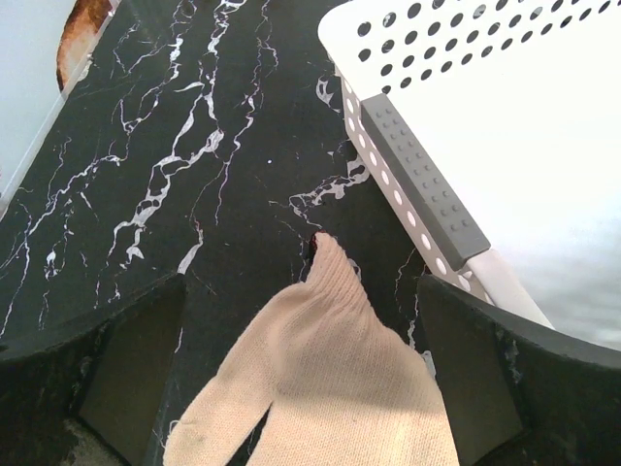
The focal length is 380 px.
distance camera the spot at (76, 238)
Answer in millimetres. 249 mm
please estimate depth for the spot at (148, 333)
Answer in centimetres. 11.5 cm
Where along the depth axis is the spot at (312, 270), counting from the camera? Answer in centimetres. 19.4 cm
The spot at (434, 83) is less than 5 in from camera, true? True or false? false
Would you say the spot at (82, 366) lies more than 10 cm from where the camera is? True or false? false
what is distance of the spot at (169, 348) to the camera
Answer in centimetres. 13.3 cm
